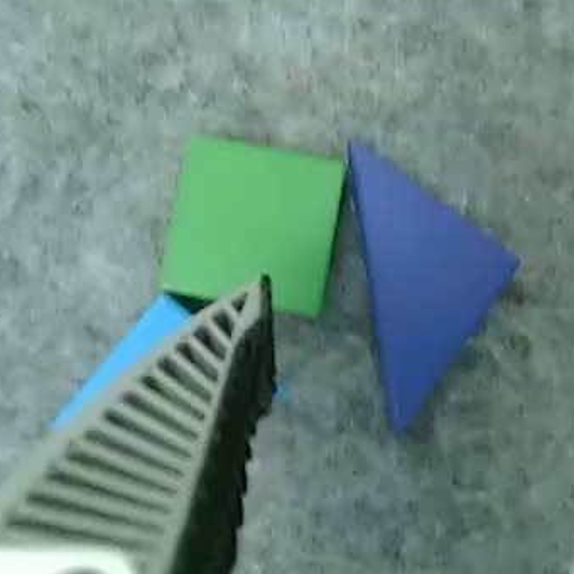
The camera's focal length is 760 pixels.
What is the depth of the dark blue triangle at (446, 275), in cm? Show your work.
Physical size ≈ 3.4 cm
Opposite edges: (370, 288), (518, 264)
Size in the image = √((518 − 370)² + (288 − 264)²) = 150 px
Distance from the camera = focal length × physical size / size in the image = 760 × 3.4 / 150 = 17.2 cm
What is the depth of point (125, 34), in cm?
18.1
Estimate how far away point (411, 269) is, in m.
0.168
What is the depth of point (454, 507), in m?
0.165
